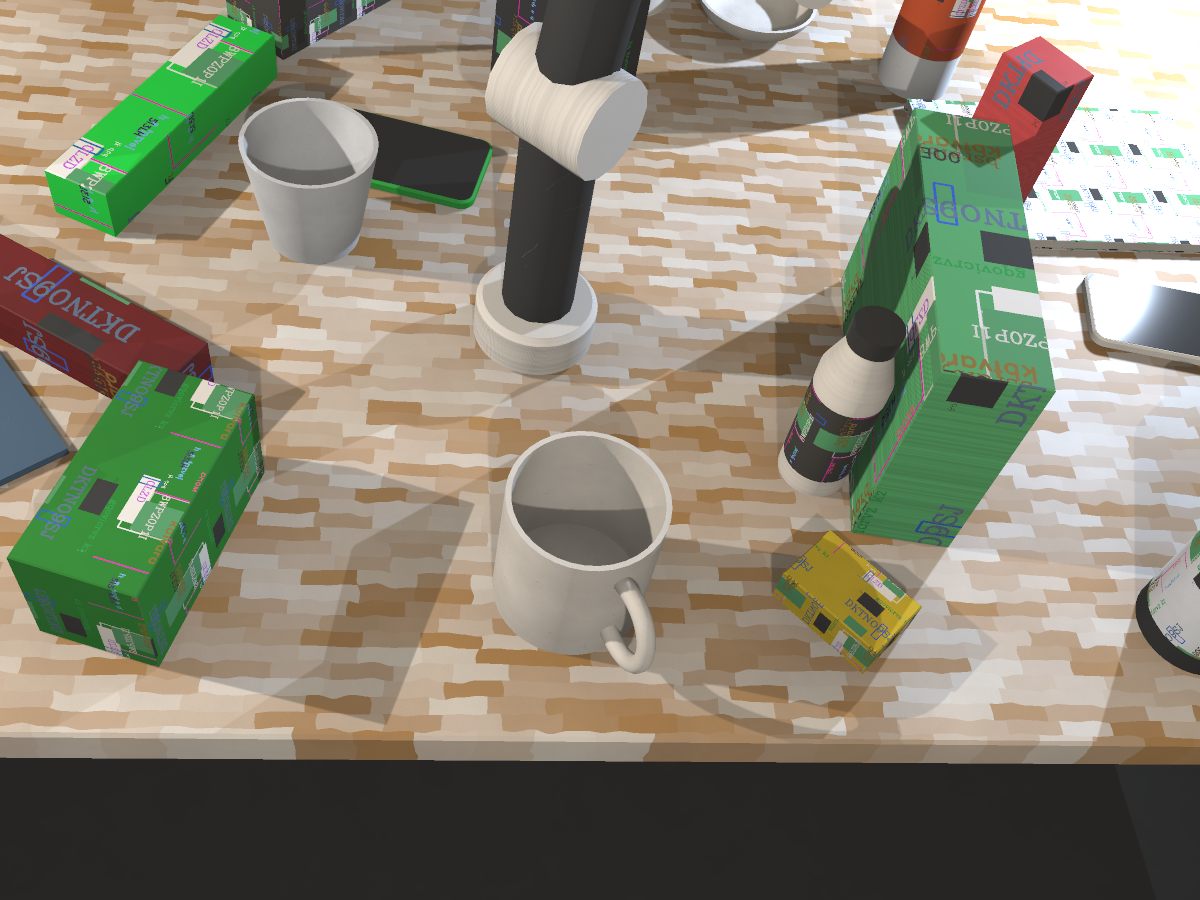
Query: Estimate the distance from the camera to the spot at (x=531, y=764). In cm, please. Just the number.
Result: 160.6
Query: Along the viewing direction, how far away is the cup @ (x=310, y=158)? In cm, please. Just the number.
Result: 83.2
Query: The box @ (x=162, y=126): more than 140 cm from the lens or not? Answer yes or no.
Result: no
